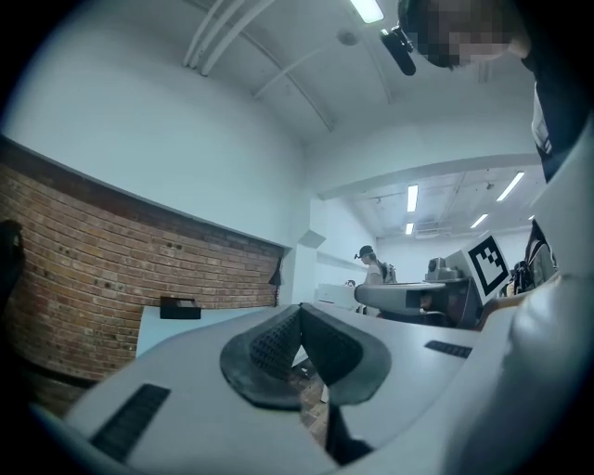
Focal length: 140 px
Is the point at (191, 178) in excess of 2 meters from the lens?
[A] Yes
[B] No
[B] No
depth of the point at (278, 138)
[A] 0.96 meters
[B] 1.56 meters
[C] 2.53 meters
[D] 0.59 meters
[B] 1.56 meters
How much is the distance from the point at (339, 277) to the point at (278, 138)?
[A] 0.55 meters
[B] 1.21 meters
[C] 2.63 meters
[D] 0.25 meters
[C] 2.63 meters
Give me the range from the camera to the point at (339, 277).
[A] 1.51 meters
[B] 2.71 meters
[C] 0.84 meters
[B] 2.71 meters
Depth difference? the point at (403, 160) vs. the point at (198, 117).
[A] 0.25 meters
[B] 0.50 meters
[A] 0.25 meters
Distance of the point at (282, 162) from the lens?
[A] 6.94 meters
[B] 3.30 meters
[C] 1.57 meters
[C] 1.57 meters
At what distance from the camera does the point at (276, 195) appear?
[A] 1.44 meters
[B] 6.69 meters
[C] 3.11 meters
[A] 1.44 meters
